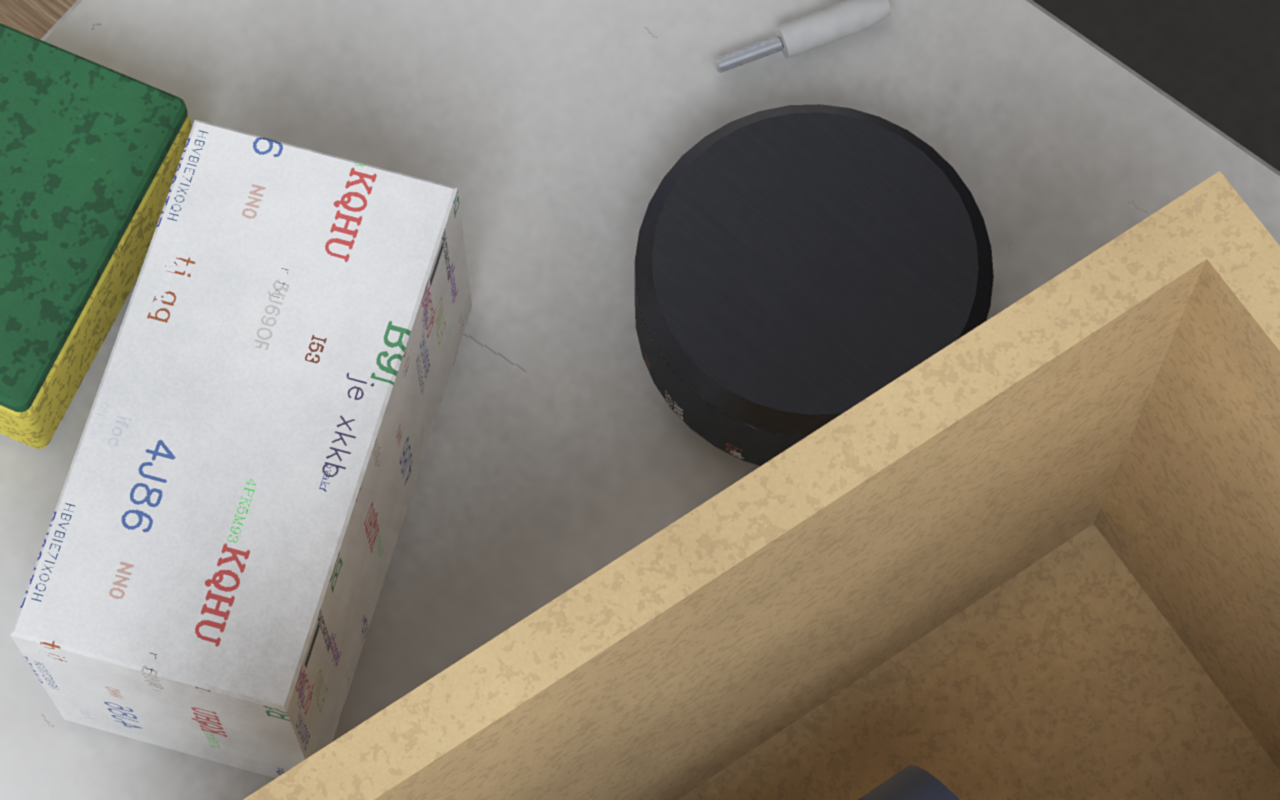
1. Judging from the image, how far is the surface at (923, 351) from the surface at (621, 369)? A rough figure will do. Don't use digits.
Three inches
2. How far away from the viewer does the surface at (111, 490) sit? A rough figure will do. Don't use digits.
Twenty-nine inches
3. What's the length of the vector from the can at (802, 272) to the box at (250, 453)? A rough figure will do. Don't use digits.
Six inches
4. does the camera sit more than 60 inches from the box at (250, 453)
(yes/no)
No
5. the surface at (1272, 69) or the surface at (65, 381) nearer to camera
The surface at (65, 381)
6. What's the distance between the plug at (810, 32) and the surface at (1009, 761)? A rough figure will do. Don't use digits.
Eight inches
